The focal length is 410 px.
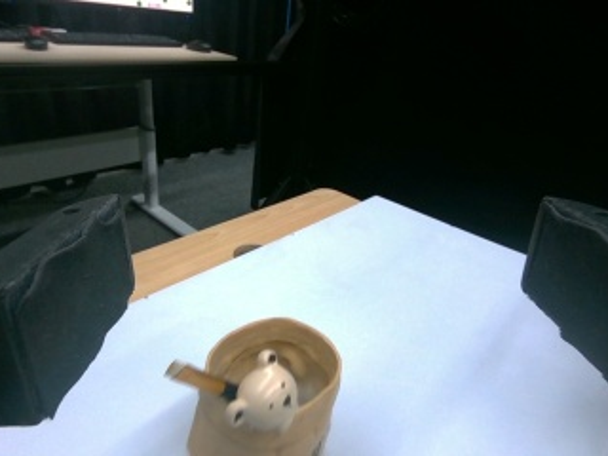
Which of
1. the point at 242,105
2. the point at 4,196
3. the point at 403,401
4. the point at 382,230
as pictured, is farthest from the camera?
the point at 242,105

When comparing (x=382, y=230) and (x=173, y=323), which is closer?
(x=173, y=323)

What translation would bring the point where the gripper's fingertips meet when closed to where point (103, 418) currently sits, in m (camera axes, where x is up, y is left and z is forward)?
(-0.124, 0.140, 0.156)

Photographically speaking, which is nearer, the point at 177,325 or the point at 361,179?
the point at 177,325

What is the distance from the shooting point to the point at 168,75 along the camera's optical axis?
1.12 meters

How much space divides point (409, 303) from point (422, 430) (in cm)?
14.9

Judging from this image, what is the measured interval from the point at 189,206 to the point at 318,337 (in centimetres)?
181.3

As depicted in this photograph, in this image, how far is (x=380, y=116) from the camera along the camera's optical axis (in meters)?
1.15

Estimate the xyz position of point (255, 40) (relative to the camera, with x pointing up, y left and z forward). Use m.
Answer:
(1.183, 0.307, 2.596)

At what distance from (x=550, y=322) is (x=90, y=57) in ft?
3.64

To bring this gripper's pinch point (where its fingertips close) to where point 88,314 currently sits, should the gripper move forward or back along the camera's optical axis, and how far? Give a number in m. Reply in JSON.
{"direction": "back", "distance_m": 0.041}

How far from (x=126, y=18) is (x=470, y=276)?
2.13 meters

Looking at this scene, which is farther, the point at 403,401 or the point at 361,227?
the point at 361,227

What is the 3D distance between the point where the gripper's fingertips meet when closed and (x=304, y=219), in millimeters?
485

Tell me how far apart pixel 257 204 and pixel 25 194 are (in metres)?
1.10

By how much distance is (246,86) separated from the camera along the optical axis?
98.52 inches

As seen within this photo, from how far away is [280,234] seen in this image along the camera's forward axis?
0.55m

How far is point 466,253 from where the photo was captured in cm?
52.5

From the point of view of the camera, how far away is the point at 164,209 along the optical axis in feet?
6.04

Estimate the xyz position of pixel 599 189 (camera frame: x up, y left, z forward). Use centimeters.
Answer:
(7.5, -56.6, 79.1)

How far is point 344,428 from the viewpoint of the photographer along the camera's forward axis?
0.28 meters

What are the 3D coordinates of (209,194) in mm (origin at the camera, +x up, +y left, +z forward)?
(170, 482, 2109)

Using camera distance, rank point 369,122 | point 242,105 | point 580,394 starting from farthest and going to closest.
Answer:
point 242,105
point 369,122
point 580,394

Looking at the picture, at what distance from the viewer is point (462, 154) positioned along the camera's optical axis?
98.8 centimetres

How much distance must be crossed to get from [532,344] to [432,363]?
0.11 meters

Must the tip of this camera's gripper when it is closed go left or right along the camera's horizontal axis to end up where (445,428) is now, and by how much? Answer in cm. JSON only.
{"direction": "right", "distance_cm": 9.2}

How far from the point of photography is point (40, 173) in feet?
4.99
